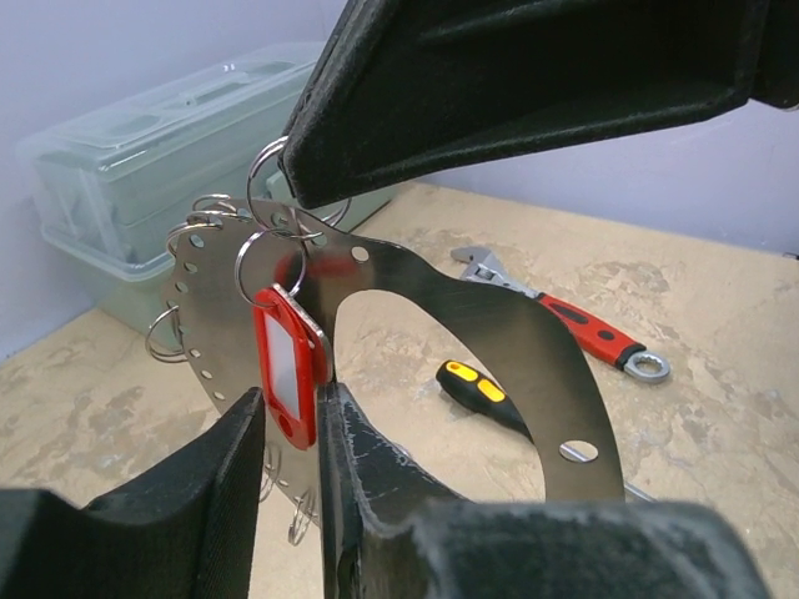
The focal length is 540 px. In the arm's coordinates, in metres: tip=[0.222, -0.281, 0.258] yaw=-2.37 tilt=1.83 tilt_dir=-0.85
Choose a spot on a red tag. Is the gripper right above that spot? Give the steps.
Red tag: at (294, 365)
Spot straight below the gripper: (297, 392)
Error right in the image ≈ 0.003 m
Error up in the image ≈ -0.007 m (measured in the arm's xy plane; from this camera angle, the point appears above the landing spot)
Image right, in the arm's axes = (cos(yaw), sin(yaw)) = (cos(-2.37), sin(-2.37)) = (-0.717, -0.697)
Image up, in the arm's axes = (-sin(yaw), cos(yaw)) = (0.697, -0.717)
Move = error right × image right + error up × image up = 0.003 × (-0.717, -0.697) + (-0.007) × (0.697, -0.717) = (-0.007, 0.003) m
Goal = tip + move = (0.222, -0.281) + (-0.007, 0.003) = (0.215, -0.278) m
Distance to move = √((-0.007)² + 0.003²) = 0.008 m
Lined up (within 0.02 m)? 0.008 < 0.02, so yes
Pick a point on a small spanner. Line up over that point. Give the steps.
Small spanner: at (607, 343)
Spot straight below the gripper: (297, 392)
Error right in the image ≈ 0.219 m
Error up in the image ≈ 0.255 m
Image right, in the arm's axes = (cos(yaw), sin(yaw)) = (cos(-2.37), sin(-2.37)) = (-0.717, -0.697)
Image up, in the arm's axes = (-sin(yaw), cos(yaw)) = (0.697, -0.717)
Move = error right × image right + error up × image up = 0.219 × (-0.717, -0.697) + 0.255 × (0.697, -0.717) = (0.021, -0.335) m
Goal = tip + move = (0.222, -0.281) + (0.021, -0.335) = (0.243, -0.616) m
Distance to move = √(0.021² + (-0.335)²) = 0.336 m
Already lined up (within 0.02 m)? 0.336 ≥ 0.02, so no
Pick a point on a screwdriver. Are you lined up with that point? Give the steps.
Screwdriver: at (467, 386)
Spot straight below the gripper: (297, 392)
Error right in the image ≈ 0.089 m
Error up in the image ≈ 0.212 m
Image right, in the arm's axes = (cos(yaw), sin(yaw)) = (cos(-2.37), sin(-2.37)) = (-0.717, -0.697)
Image up, in the arm's axes = (-sin(yaw), cos(yaw)) = (0.697, -0.717)
Move = error right × image right + error up × image up = 0.089 × (-0.717, -0.697) + 0.212 × (0.697, -0.717) = (0.084, -0.214) m
Goal = tip + move = (0.222, -0.281) + (0.084, -0.214) = (0.306, -0.495) m
Distance to move = √(0.084² + (-0.214)²) = 0.230 m
Lined up (within 0.02 m)? 0.230 ≥ 0.02, so no
